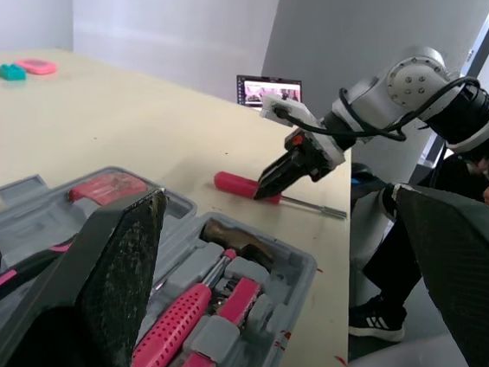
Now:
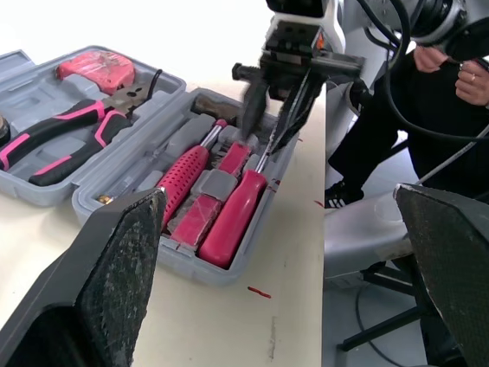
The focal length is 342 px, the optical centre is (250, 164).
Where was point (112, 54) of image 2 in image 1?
[126, 175]
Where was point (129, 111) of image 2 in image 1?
hidden
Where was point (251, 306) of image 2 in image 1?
out of view
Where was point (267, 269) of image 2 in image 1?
out of view
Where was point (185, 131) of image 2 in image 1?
[189, 264]
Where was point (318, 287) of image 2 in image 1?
out of view
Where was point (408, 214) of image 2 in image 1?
on the gripper
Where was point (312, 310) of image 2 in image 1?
out of view
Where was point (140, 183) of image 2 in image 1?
hidden
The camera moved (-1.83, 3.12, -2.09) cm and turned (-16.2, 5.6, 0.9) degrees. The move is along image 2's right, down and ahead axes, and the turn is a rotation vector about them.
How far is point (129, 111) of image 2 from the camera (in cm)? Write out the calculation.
Same point in image 1: hidden, so can't triangulate
Depth by eye ≈ 29.3 cm
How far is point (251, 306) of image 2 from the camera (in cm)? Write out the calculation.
Same point in image 1: out of view, so can't triangulate
Depth by eye ≈ 20.6 cm
